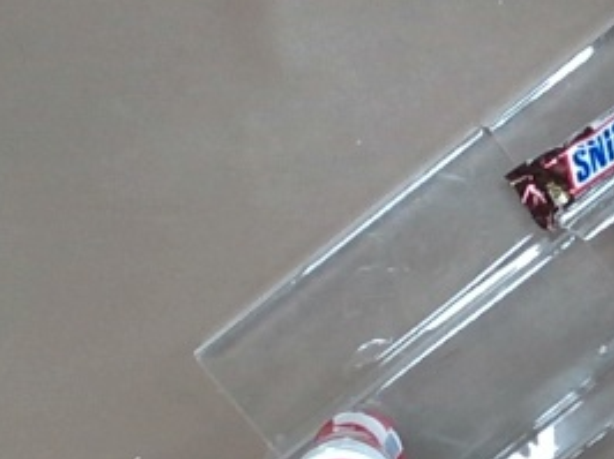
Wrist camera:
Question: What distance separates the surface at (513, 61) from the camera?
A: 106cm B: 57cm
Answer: B

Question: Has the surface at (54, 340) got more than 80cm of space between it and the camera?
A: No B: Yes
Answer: A

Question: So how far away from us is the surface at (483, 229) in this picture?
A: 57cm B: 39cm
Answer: A

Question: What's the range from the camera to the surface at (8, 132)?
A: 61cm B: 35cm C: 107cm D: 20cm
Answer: A

